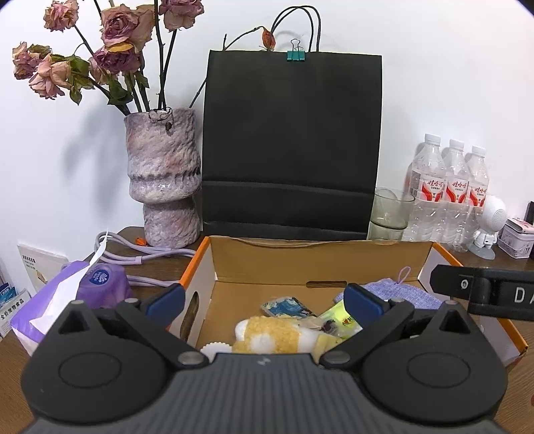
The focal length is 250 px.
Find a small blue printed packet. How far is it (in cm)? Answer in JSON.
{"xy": [287, 307], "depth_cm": 28.3}
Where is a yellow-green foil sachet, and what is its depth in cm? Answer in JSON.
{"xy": [340, 320], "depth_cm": 24.1}
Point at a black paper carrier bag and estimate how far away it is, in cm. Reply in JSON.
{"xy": [290, 144], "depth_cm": 33.9}
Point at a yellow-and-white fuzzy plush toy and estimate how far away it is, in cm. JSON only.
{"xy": [270, 336], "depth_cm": 18.7}
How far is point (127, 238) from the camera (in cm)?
46.5
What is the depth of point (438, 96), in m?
0.36
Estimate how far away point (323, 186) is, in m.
0.35
